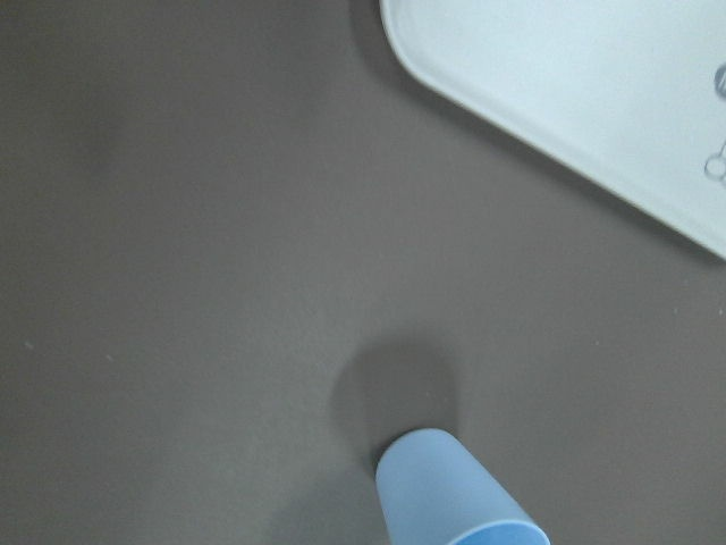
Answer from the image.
Query: Along the viewing direction, how far away is the spot at (348,179)? (in cm) A rough figure will do. Tell me briefly.
Result: Looks like 25 centimetres.
Query: Could you figure out which of the spot at (647,410) and the spot at (238,58) is farther away? Answer in a sentence.
Result: The spot at (647,410), it's more distant.
Query: Guess how far the spot at (581,140) is from the lens. (in cm) A rough figure will do. Answer in a sentence.
Result: It's roughly 27 centimetres from the lens.
Query: how much farther is the spot at (237,450) compared to the spot at (17,191)
(in cm) A rough figure will do. Answer in a sentence.
Result: The spot at (237,450) is 8 centimetres farther back.
